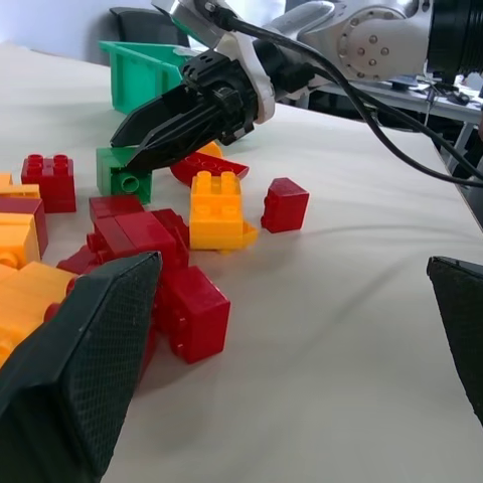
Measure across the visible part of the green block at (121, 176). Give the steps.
Physical size: about 3.5 cm
Endpoints: (97, 176), (151, 176)
Size in the image = 151 - 97 = 54 px
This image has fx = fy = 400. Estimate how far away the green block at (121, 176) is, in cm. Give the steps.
Distance = focal length * physical size / size in the image = 400 * 3.5 / 54 = 25.9 cm
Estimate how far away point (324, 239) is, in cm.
29.7
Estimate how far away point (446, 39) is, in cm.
25.9
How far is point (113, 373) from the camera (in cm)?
7.1
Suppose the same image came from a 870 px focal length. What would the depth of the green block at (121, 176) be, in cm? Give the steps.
Distance = focal length * physical size / size in the image = 870 * 3.5 / 54 = 56.4 cm
